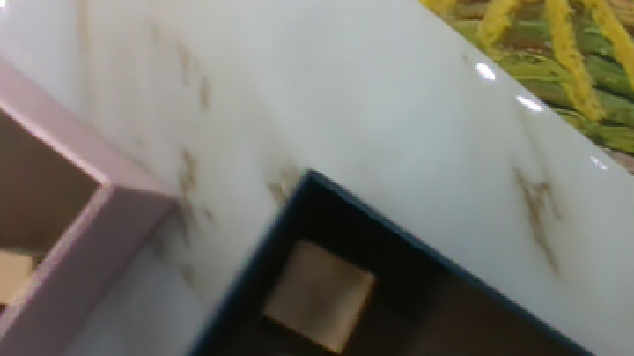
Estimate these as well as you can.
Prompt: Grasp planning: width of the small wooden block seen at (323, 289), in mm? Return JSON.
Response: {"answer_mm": 32}

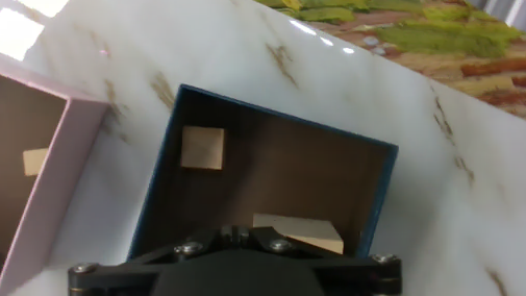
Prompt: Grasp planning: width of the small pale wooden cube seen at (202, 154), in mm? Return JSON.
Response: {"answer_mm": 30}

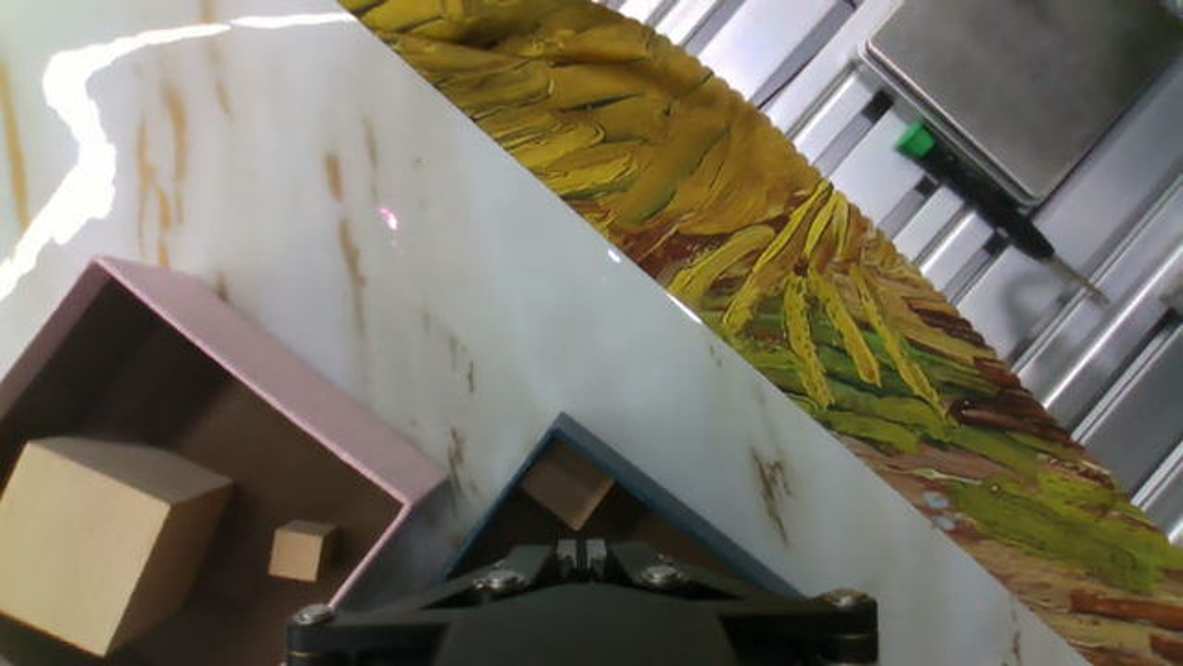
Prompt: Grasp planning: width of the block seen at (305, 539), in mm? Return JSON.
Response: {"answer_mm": 23}

